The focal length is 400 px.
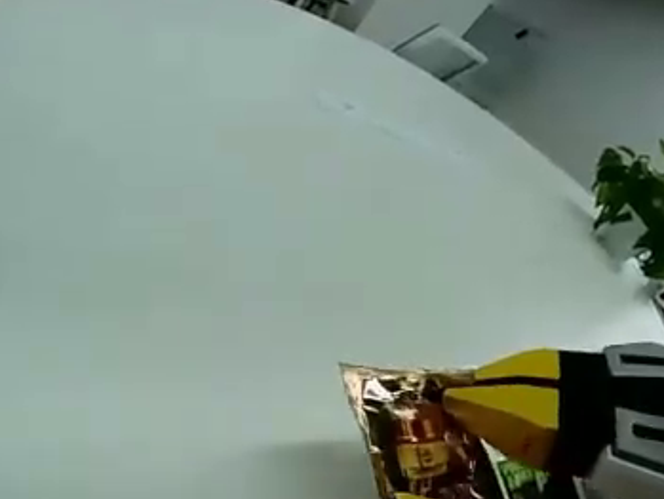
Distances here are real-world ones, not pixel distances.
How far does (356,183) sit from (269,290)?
0.161 metres

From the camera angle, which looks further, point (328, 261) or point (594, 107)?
point (594, 107)

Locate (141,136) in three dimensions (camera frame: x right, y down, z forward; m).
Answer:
(-0.127, -0.079, 0.240)

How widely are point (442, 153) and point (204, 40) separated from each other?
346mm

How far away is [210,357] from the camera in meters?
0.160

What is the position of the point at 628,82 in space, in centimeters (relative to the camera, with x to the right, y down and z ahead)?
(199.1, -128.0, 207.6)

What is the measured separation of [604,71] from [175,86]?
3.066 meters

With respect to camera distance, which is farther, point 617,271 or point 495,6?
point 495,6

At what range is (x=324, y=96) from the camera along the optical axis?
1.503 feet

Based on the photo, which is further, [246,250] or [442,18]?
[442,18]

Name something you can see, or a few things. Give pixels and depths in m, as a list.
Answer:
- gold sachet (421, 440): 0.133 m
- table (97, 240): 0.170 m

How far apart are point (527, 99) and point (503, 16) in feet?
3.252

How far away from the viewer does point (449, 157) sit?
1.798 ft

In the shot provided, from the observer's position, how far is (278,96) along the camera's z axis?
1.281 feet

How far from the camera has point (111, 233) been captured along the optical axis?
0.582 feet

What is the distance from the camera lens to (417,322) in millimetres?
246

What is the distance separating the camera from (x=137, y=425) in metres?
0.124

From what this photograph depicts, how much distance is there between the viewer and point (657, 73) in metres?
1.895
